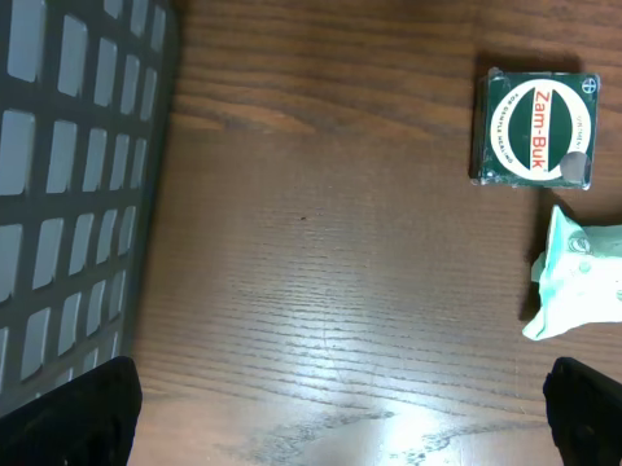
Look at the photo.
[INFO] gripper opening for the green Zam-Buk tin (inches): 2.5
